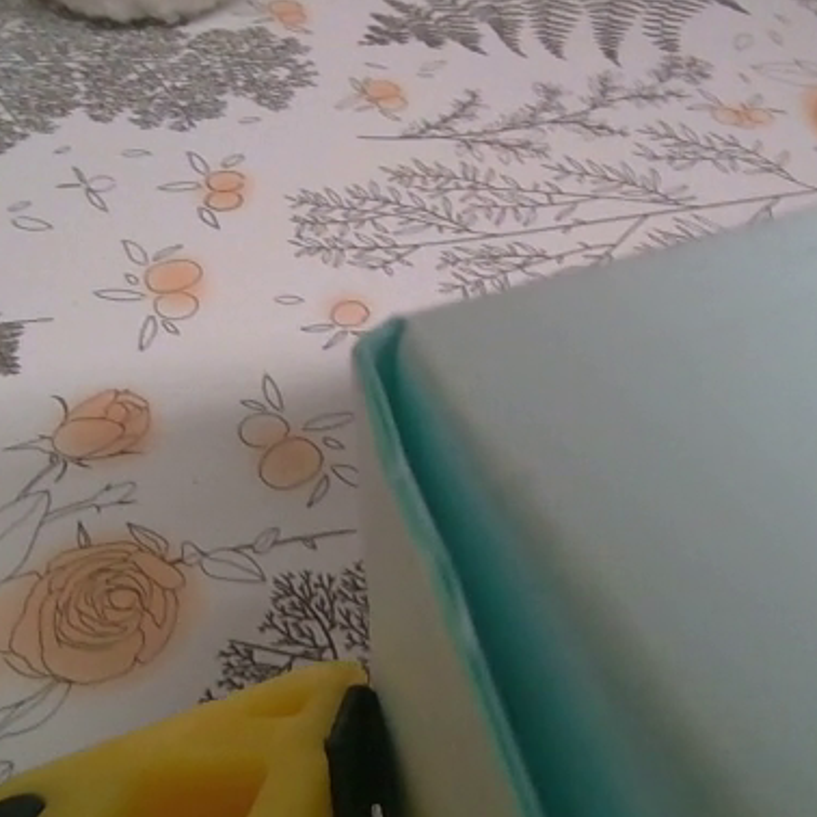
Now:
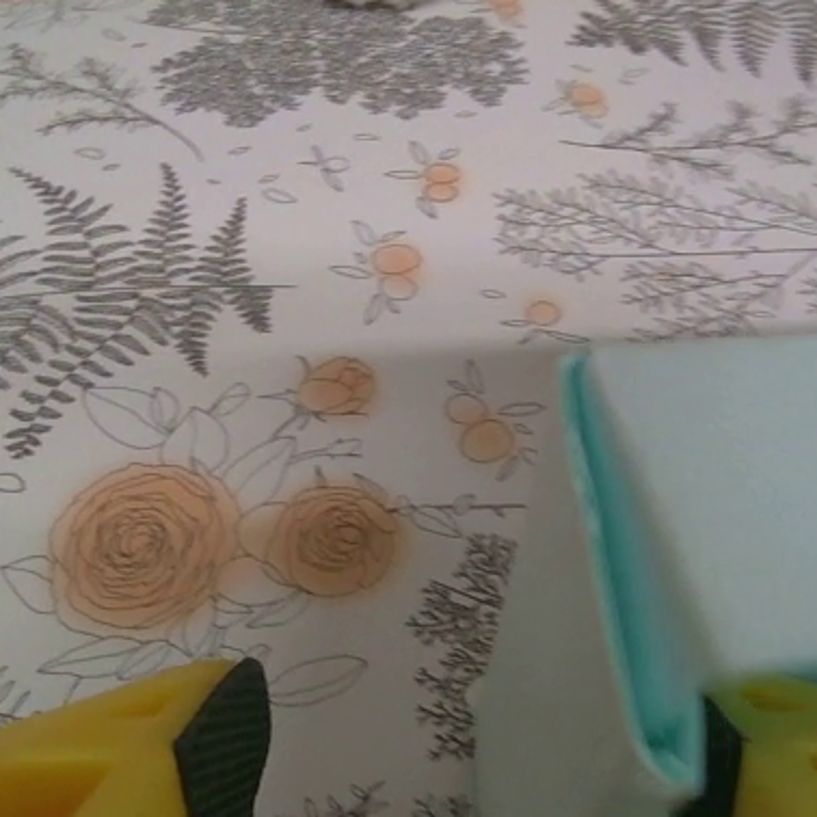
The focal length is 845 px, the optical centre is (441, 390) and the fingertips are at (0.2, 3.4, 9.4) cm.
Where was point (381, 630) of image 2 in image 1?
[166, 714]
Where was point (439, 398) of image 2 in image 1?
[231, 422]
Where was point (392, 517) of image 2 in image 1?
[176, 570]
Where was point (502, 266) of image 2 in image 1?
[299, 270]
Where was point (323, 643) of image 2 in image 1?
[86, 744]
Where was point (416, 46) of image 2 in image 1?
[191, 59]
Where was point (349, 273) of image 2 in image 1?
[117, 296]
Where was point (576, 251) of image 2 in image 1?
[382, 245]
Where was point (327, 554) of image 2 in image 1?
[93, 628]
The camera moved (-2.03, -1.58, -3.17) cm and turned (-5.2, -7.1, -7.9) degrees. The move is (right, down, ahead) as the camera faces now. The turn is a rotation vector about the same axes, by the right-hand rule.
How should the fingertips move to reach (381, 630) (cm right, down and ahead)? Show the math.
In image 1: (166, 714)
Lens distortion: small
Without the rotation = (166, 714) rotated by (5.2, 7.1, 7.9) degrees = (250, 589)
Shift in x = 250 - 381 = -131 px
Pixels from centre = 250 - 441 = -191 px
Depth = (focal length · move right - pixels from centre · move ahead) / shift = (845 · (-2.03) - (-191) · (-3.17)) / (-131) = (-1715.35 - 605.47) / (-131) = -2320.82 / (-131) = 17.7 cm
Right of the camera = (x - centre x) · depth / focal length = (381 - 441) · 17.7 / 845 = -1.3 cm
Down from the camera = (y - centre y) · depth / focal length = (630 - 390) · 17.7 / 845 = 5.0 cm
Offset = (right, down, depth) - fingertips = (-1.3, 5.0, 17.7) - (0.2, 3.4, 9.4) = (-1.5, 1.6, 8.3) cm
Would closing now pinch that exact spot? no
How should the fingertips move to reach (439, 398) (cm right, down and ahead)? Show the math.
In image 1: (231, 422)
Lens distortion: small
Without the rotation = (231, 422) rotated by (5.2, 7.1, 7.9) degrees = (342, 324)
Shift in x = 342 - 439 = -97 px
Pixels from centre = 342 - 441 = -99 px
Depth = (focal length · move right - pixels from centre · move ahead) / shift = (845 · (-2.03) - (-99) · (-3.17)) / (-97) = (-1715.35 - 313.83) / (-97) = -2029.18 / (-97) = 20.9 cm
Right of the camera = (x - centre x) · depth / focal length = (439 - 441) · 20.9 / 845 = 0.0 cm
Down from the camera = (y - centre y) · depth / focal length = (398 - 390) · 20.9 / 845 = 0.2 cm
Offset = (right, down, depth) - fingertips = (0.0, 0.2, 20.9) - (0.2, 3.4, 9.4) = (-0.2, -3.2, 11.5) cm
Would closing now pinch that exact spot? no
